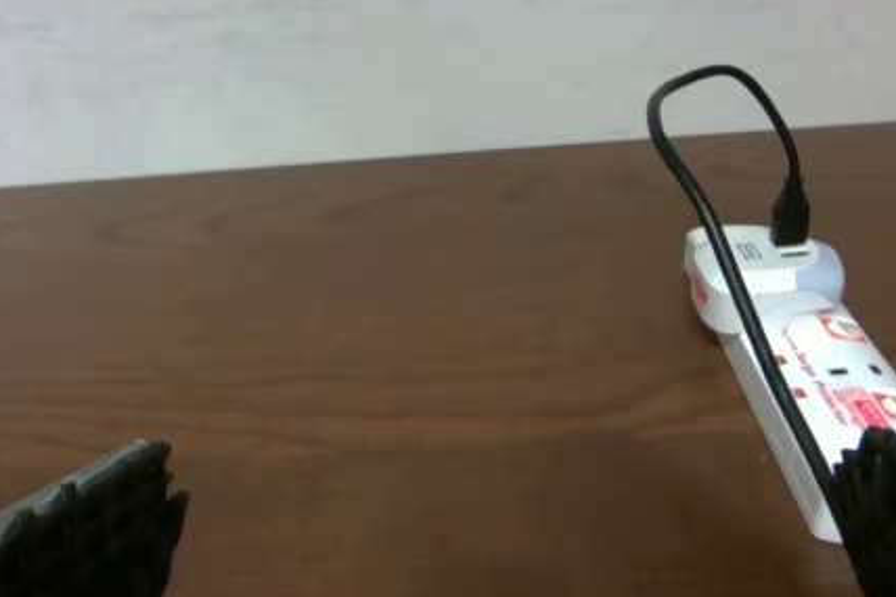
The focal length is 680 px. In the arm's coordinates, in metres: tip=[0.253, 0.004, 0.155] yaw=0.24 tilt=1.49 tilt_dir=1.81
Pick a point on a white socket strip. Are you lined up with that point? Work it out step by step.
White socket strip: pixel (811, 352)
Spot straight below the gripper: below the image
Offset right in the image ≈ 0.138 m
Offset up in the image ≈ 0.189 m
Image right, in the arm's axes = (cos(yaw), sin(yaw)) = (cos(0.24), sin(0.24)) = (0.971, 0.238)
Image up, in the arm's axes = (-sin(yaw), cos(yaw)) = (-0.238, 0.971)
Move = offset right × image right + offset up × image up = 0.138 × (0.971, 0.238) + 0.189 × (-0.238, 0.971) = (0.089, 0.216) m
New position = tip + move = (0.253, 0.004) + (0.089, 0.216) = (0.342, 0.220) m
Distance to move = √(0.089² + 0.216²) = 0.234 m
Lined up (within 0.02 m)? 0.234 ≥ 0.02, so no
